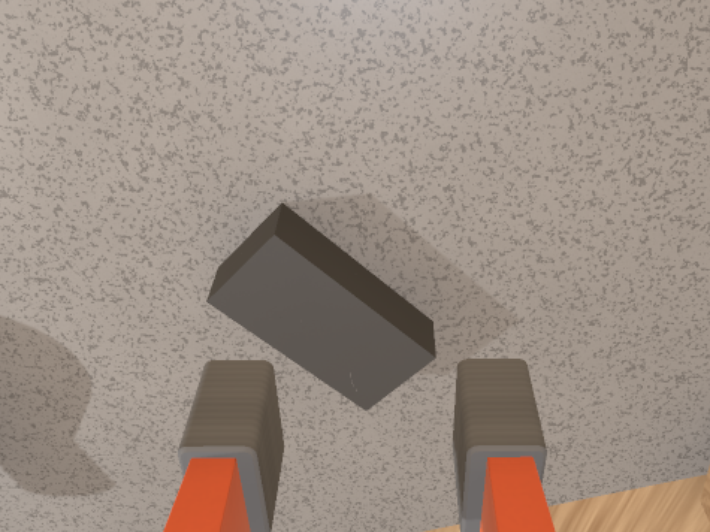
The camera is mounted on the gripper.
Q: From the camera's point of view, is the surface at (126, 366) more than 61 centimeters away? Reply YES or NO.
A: NO.
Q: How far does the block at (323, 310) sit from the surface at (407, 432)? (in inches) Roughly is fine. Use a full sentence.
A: distance from the surface at (407, 432) to the block at (323, 310) is roughly 3 inches
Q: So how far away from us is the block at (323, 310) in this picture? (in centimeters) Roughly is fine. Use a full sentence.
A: Looking through the camera, the block at (323, 310) is about 22 centimeters away.
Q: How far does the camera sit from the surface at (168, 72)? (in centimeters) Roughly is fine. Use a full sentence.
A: Relative to the camera, the surface at (168, 72) sits at a depth of 20 centimeters.
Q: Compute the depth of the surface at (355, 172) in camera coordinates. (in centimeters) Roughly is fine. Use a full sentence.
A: Along the camera's viewing axis, the surface at (355, 172) is 21 centimeters out.
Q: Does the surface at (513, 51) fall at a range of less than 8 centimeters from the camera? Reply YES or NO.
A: NO.
